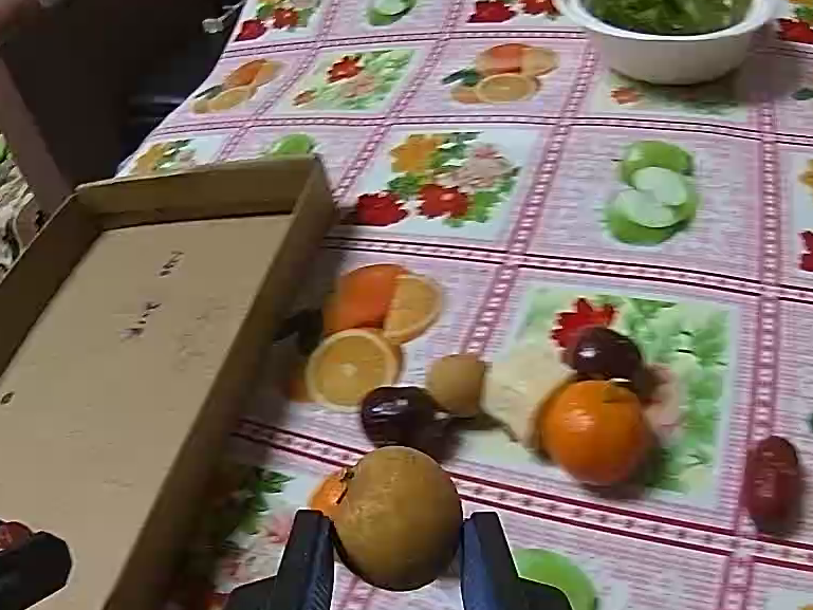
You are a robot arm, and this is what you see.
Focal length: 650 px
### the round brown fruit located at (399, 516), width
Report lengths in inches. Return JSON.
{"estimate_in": 1.0}

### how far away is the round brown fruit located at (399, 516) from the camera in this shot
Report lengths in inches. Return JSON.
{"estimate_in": 4.7}

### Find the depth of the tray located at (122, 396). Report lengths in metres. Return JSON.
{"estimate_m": 0.311}

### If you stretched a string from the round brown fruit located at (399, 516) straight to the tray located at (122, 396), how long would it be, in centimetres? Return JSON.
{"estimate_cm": 23.8}

